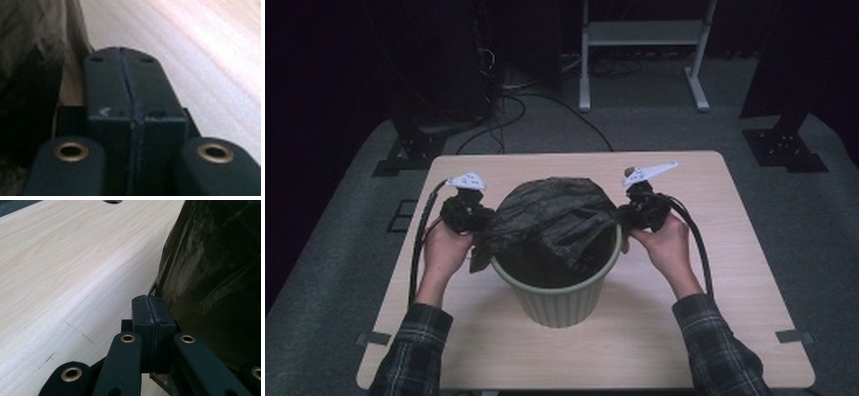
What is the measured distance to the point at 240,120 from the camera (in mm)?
235

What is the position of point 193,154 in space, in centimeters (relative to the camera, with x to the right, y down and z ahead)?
(1.0, 0.9, 7.4)

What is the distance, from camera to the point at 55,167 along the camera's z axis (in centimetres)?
6.7

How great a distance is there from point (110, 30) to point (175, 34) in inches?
1.58

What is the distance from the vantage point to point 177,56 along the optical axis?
0.256 m

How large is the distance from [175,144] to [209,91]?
166 mm

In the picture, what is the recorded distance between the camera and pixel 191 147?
75 millimetres

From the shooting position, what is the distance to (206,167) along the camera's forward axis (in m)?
0.070

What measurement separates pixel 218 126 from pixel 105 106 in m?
0.159

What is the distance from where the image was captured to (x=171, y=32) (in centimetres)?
26.5

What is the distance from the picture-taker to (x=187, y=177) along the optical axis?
7.0cm

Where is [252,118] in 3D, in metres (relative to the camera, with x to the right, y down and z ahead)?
(0.062, 0.010, 0.235)

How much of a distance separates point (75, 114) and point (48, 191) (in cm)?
3.2

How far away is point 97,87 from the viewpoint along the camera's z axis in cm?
9.1

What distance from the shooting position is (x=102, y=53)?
0.396 ft

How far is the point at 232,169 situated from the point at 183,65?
0.611 ft

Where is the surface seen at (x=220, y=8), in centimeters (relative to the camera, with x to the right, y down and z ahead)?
(5.6, -5.6, 27.1)
